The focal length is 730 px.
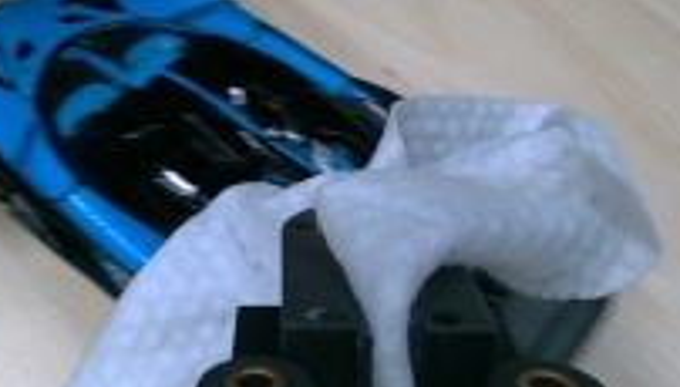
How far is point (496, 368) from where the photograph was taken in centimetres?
7.3

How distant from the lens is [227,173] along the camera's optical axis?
141 mm

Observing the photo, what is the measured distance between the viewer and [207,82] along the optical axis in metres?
0.151

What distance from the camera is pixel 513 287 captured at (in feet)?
0.317

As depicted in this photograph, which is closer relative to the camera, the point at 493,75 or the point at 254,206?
the point at 254,206

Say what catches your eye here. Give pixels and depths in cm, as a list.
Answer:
- wipe (483, 213): 8.9 cm

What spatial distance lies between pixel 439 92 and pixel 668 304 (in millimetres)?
70

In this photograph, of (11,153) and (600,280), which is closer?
(600,280)

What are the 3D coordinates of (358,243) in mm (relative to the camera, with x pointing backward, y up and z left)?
(-85, -6, -2)

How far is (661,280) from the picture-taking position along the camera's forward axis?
15.6cm

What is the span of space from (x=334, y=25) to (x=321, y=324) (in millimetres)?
135

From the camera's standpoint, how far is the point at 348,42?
19.2cm

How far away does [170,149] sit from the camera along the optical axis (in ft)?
0.471

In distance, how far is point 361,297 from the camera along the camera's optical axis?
0.081 meters

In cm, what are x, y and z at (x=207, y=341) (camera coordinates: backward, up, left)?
(-9.2, -1.9, 1.7)

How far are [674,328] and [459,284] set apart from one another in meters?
0.087

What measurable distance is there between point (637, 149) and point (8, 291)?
0.144 meters
